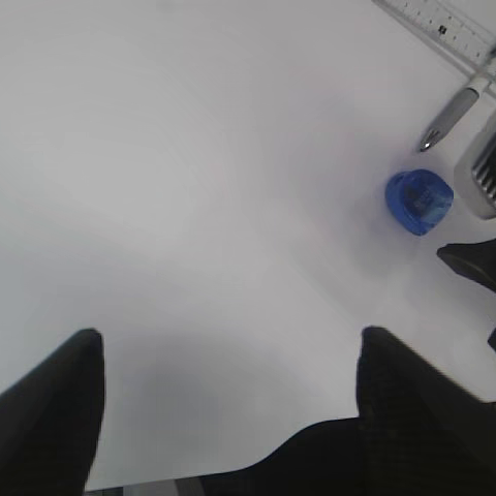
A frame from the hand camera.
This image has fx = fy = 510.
Do I correct left or right to get aligned with the sharpener? right
